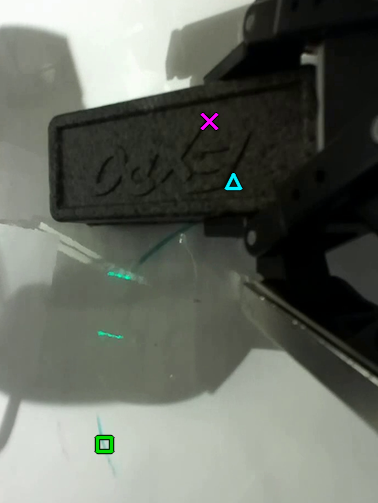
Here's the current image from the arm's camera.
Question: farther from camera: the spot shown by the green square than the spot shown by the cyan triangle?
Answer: yes

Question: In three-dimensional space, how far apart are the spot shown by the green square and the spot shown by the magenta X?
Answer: approximately 16.6 centimeters

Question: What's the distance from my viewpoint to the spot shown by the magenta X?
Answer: approximately 14.4 centimeters

